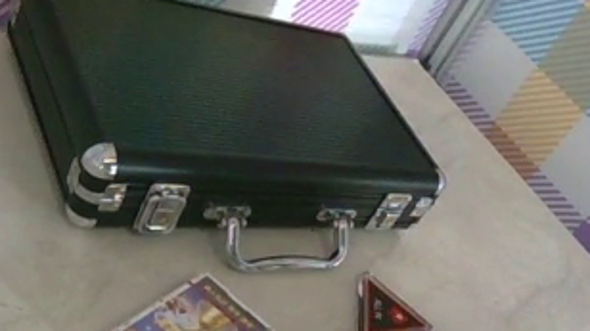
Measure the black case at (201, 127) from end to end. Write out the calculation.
Actual span ≈ 31.4 cm
Edge pixels: (30, 91), (444, 180)
Apparent span = √((444 - 30)² + (180 - 91)²) = 423 px
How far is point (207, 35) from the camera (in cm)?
58.4
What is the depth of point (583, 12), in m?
0.863
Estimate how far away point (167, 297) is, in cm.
45.4
